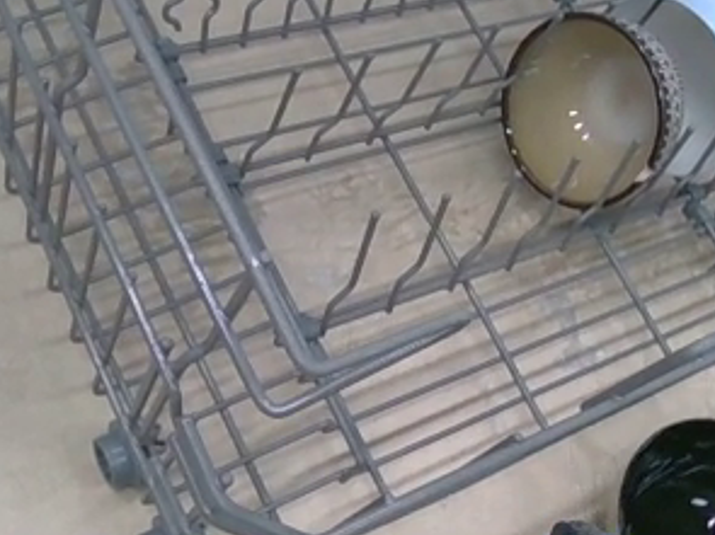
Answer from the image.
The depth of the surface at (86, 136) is 0.552 m.
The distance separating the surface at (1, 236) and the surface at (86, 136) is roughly 0.082 m.
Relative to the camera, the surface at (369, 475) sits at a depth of 0.510 m.
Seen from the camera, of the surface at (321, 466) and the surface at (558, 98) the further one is the surface at (558, 98).
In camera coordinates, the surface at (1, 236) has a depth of 0.505 m.
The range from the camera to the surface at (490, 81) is 0.655 m.
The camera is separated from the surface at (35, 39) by 0.568 m.
